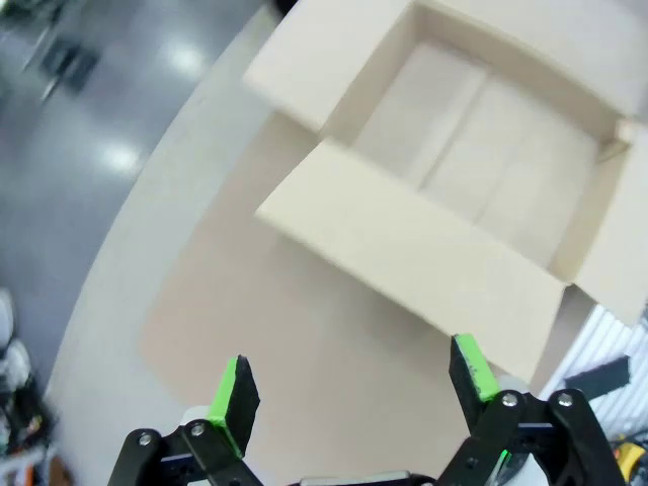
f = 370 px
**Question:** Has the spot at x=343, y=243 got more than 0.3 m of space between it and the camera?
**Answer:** Yes

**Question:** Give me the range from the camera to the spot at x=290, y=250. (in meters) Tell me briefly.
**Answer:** In this image, the depth of the spot at x=290, y=250 is roughly 0.541 m.

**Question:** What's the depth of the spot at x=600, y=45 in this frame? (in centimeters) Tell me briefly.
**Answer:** The depth of the spot at x=600, y=45 is 34.2 cm.

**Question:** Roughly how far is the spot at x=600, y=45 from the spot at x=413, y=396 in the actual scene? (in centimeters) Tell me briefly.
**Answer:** The distance from the spot at x=600, y=45 to the spot at x=413, y=396 is 57.0 cm.

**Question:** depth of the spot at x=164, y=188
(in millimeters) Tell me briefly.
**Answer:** The depth of the spot at x=164, y=188 is 1655 mm.

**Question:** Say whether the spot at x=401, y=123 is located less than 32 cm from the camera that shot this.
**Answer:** No

